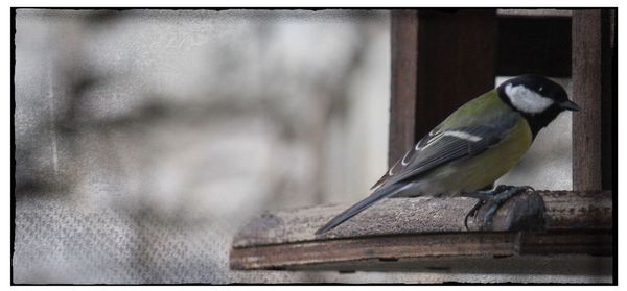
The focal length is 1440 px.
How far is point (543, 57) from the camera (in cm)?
67.4
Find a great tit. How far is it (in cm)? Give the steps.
Pixel: (470, 145)
Edge pixels: (316, 233), (562, 89)
Size in the image = sqrt((562 - 316)^2 + (233 - 89)^2) = 285 px
Physical size ≈ 13.1 cm
Depth = focal length * physical size / size in the image = 1440 * 13.1 / 285 = 66.2 cm
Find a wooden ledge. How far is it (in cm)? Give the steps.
Pixel: (437, 238)
Edge pixels: (233, 244), (609, 232)
Size in the image = sqrt((609 - 233)^2 + (244 - 232)^2) = 376 px
Physical size ≈ 17.1 cm
Depth = focal length * physical size / size in the image = 1440 * 17.1 / 376 = 65.5 cm
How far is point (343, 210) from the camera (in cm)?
65.7
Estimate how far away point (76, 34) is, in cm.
69.7
